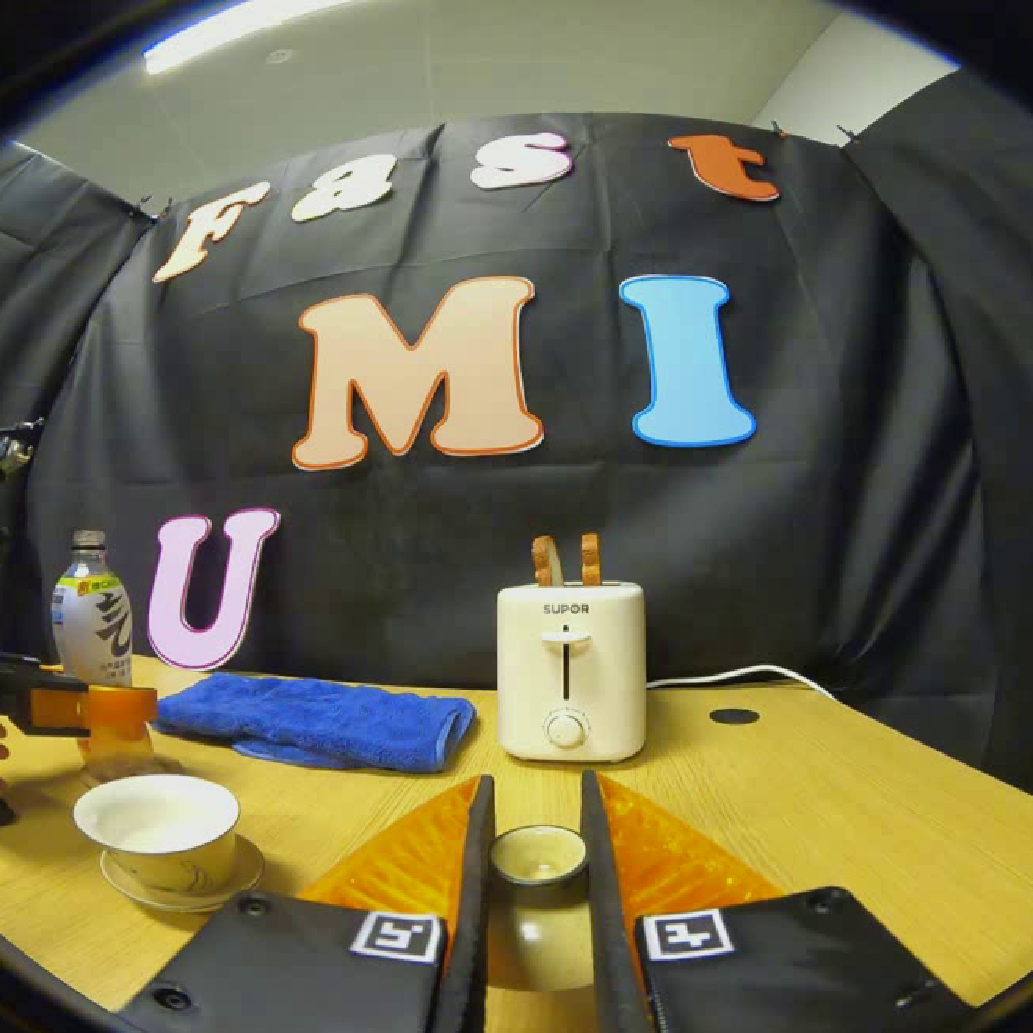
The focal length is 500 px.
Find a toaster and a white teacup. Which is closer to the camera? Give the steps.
Toaster: at (566, 627), depth ≈ 40.2 cm
White teacup: at (184, 851), depth ≈ 13.7 cm
Comparison: 13.7 < 40.2
Closer: white teacup
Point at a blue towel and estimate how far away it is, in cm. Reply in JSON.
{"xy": [301, 721], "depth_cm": 41.6}
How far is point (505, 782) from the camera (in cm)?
38.1
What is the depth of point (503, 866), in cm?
10.3
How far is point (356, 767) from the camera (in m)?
0.389
